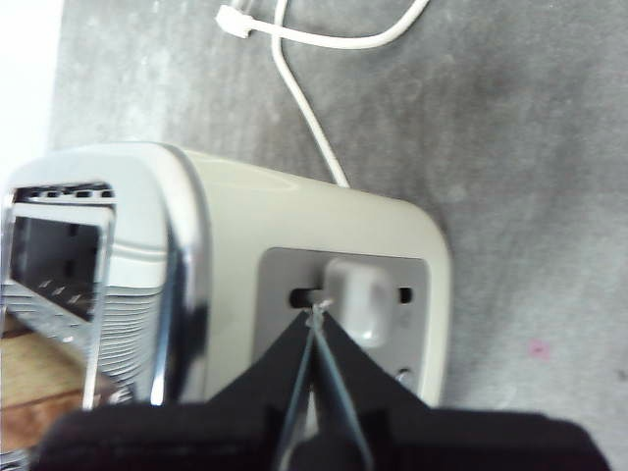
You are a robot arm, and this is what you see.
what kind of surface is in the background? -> Mottled gray surface
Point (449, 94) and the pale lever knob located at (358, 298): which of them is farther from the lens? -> point (449, 94)
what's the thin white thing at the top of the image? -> It's a white power cord, bundled with a tie.
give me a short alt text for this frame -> Gripper over a cream toaster's lever
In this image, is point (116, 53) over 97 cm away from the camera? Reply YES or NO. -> NO
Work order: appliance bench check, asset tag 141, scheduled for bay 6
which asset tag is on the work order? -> Asset tag 141
